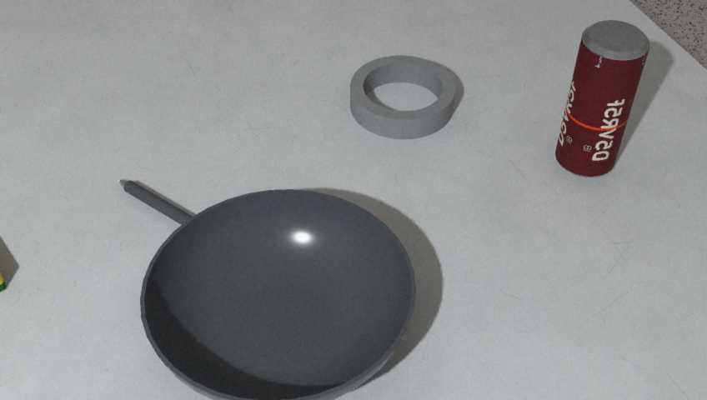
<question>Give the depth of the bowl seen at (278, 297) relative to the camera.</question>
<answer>About 64.2 cm from the camera.</answer>
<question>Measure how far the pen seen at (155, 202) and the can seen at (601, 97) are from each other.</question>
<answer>roughly 37.9 cm</answer>
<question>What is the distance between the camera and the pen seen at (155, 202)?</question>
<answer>About 70.7 cm from the camera.</answer>
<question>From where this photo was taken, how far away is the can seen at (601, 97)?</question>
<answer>Looks like 67.7 cm.</answer>
